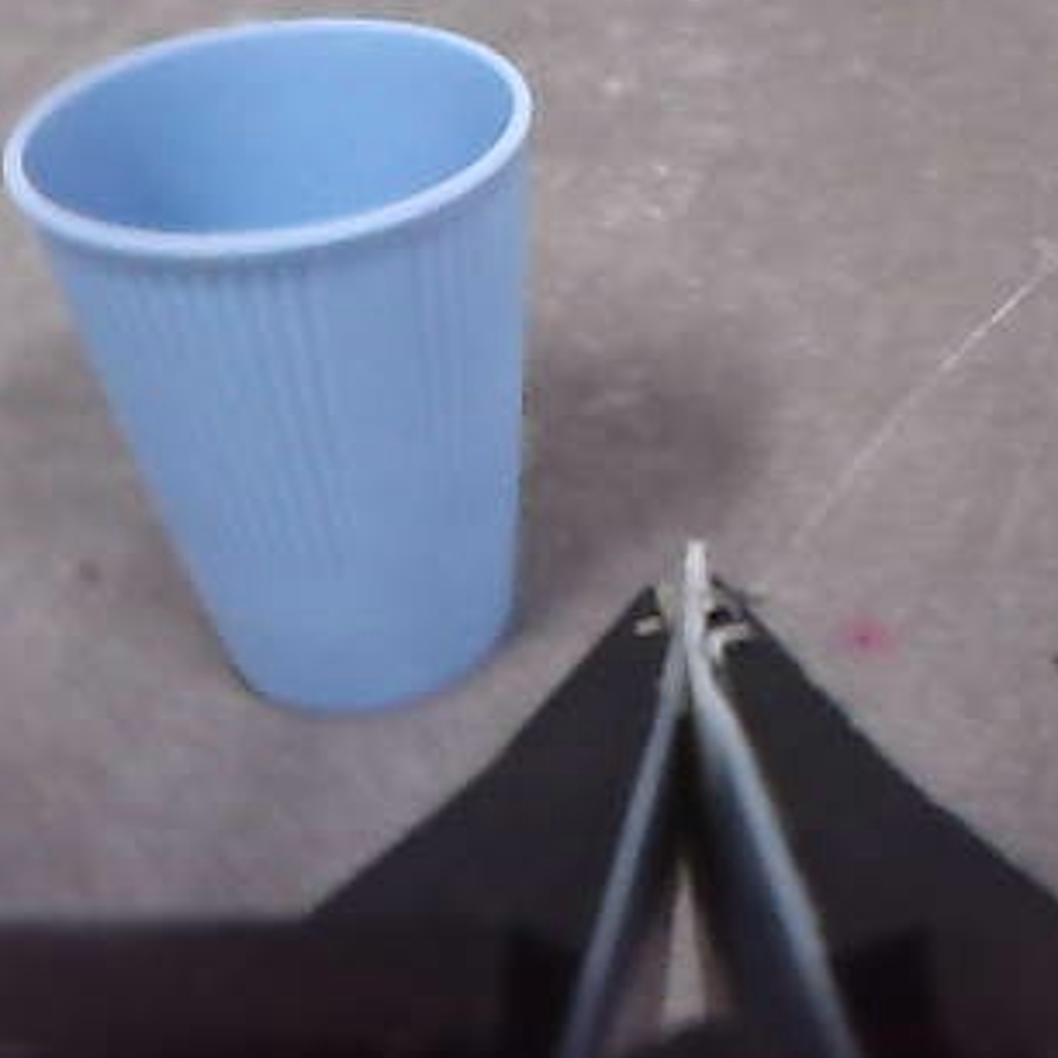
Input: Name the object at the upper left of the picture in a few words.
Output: a light blue cup
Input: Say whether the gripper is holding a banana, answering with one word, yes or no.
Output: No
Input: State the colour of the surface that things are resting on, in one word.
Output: Grey
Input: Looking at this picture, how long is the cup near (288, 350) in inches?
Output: approx. 4.8 in
